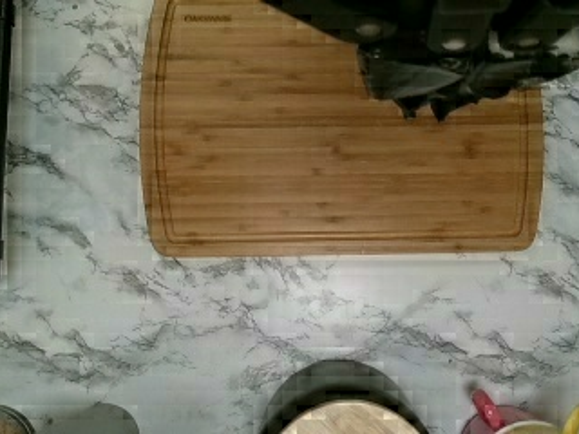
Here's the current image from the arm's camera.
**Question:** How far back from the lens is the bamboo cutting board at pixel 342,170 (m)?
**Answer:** 0.579 m

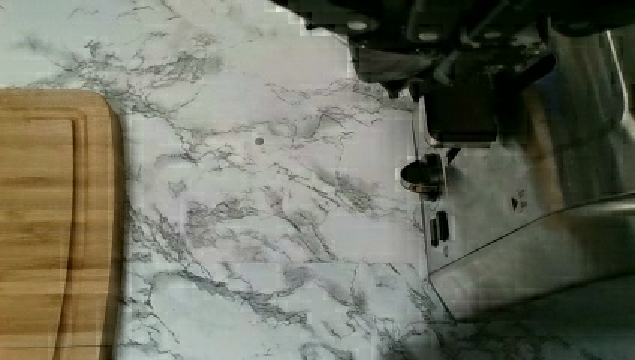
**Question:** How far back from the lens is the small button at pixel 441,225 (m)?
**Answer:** 0.252 m

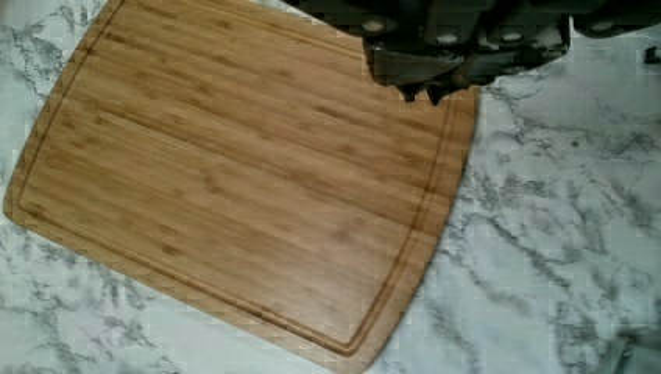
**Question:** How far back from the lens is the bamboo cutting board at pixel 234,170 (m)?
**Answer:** 0.455 m

